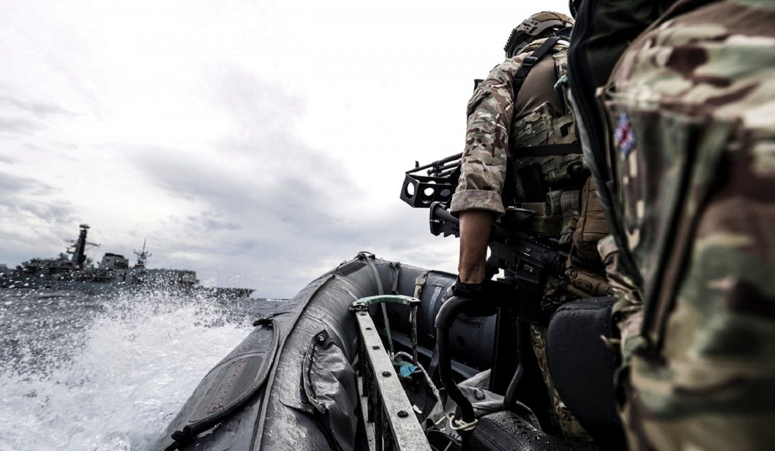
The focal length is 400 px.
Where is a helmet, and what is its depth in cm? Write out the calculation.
Location: (535, 30)
Endpoints: (503, 47), (566, 15)
Span in pixels = sqrt((566 - 503)^2 + (47 - 15)^2) = 71 px
Actual span ≈ 24.5 cm
Depth = focal length * actual span / span in pixels = 400 * 24.5 / 71 = 138.0 cm
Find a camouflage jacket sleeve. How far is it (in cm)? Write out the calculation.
Location: (487, 142)
Endpoints: (474, 208), (504, 61)
Span in pixels = sqrt((504 - 474)^2 + (208 - 61)^2) = 150 px
Actual span ≈ 44.1 cm
Depth = focal length * actual span / span in pixels = 400 * 44.1 / 150 = 117.6 cm
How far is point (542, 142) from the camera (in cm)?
117.2
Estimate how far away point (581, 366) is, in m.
0.62
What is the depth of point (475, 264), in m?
1.15
